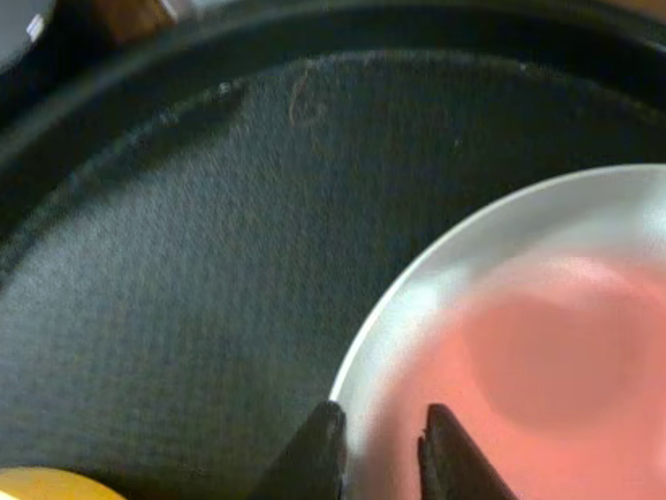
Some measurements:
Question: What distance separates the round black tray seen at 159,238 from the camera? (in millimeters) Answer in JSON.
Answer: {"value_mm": 181}

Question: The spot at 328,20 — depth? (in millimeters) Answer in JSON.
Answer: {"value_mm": 165}

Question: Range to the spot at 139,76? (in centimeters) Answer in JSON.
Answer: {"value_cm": 17}

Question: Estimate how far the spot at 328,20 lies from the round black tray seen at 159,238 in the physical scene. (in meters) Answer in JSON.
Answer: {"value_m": 0.09}

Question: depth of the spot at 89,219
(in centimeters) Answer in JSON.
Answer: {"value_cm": 19}

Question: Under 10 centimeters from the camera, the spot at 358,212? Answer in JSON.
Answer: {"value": false}

